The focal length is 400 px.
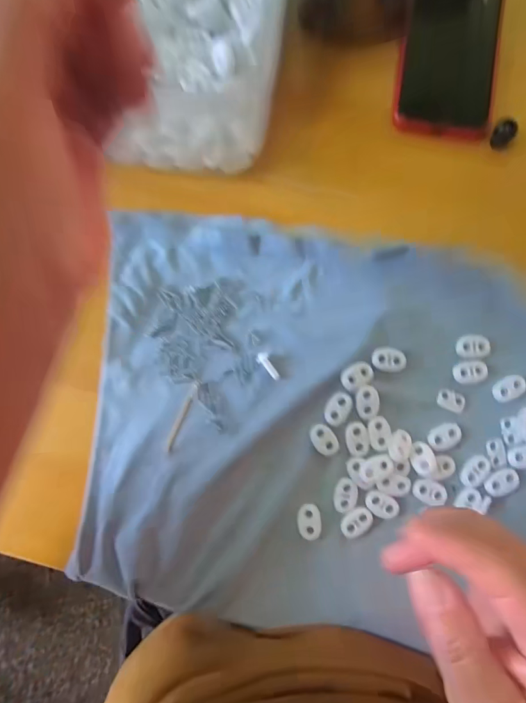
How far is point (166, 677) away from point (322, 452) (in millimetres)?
186

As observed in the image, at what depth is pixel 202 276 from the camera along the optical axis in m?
0.283

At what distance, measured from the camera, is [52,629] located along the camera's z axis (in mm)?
804

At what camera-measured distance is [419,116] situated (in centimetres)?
28.6

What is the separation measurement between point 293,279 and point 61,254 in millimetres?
157

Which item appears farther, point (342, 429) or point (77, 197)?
point (342, 429)

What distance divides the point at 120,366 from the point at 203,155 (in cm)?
15.1

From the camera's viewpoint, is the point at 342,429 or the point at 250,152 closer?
the point at 342,429

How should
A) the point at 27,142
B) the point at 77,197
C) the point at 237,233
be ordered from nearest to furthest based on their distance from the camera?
the point at 27,142 → the point at 77,197 → the point at 237,233

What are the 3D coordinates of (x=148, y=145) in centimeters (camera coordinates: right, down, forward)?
(-7.5, -13.7, 28.2)

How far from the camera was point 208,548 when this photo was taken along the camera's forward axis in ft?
0.849

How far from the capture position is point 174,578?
0.258 metres

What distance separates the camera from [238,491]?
0.262 metres

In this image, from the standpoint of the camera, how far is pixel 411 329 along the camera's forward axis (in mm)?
263

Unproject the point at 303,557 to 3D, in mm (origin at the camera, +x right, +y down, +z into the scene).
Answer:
(27, 135, 252)

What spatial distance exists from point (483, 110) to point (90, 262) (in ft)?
0.929

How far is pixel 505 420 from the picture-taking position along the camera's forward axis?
0.252m

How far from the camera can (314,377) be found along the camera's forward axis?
26.7cm

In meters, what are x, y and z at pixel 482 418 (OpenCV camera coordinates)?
(0.146, 0.045, 0.253)

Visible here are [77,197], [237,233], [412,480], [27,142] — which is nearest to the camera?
[27,142]

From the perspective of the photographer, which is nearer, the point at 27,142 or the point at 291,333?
the point at 27,142

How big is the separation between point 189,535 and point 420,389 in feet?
0.591

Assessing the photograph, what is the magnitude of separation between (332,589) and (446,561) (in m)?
0.124
